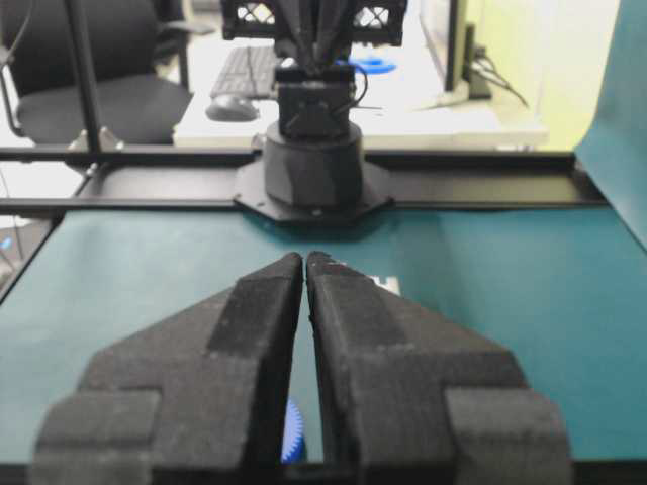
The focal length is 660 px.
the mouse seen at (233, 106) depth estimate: 40.9 in
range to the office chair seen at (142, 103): 68.6 in
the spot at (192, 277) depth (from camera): 23.5 in
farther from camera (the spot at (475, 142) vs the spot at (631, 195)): the spot at (475, 142)
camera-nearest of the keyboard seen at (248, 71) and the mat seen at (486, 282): the mat
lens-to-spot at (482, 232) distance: 26.7 in
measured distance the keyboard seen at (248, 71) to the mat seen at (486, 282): 31.9 in
